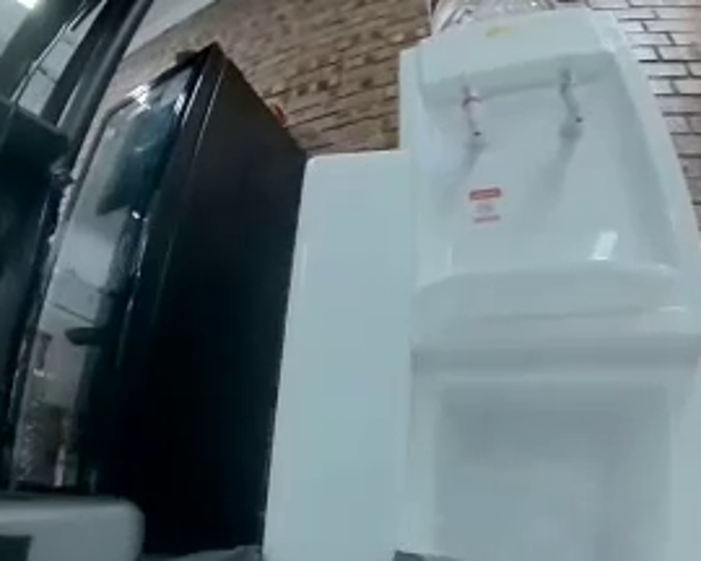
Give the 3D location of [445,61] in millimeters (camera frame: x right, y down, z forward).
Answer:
(123, -288, 496)

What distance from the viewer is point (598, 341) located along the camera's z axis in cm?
29.6

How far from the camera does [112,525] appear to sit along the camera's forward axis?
3.95 inches

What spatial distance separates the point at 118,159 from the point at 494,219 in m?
0.720

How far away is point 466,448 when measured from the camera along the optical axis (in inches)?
11.99

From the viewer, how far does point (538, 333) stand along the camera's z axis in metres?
0.319

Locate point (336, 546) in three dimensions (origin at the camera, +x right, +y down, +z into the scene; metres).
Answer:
(-0.003, 0.073, 0.092)

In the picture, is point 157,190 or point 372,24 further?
point 372,24

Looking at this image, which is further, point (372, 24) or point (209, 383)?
point (372, 24)

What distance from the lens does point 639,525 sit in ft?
0.728

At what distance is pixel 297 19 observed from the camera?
4.715 feet

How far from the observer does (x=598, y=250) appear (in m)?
0.358

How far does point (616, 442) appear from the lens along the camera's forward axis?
257 mm

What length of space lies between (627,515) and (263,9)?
2026mm

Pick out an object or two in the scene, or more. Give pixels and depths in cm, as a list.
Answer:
- white sticker (486, 206): 42.8 cm

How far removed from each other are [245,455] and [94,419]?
318 mm

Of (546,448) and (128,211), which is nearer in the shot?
(546,448)

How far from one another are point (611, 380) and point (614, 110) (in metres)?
0.313
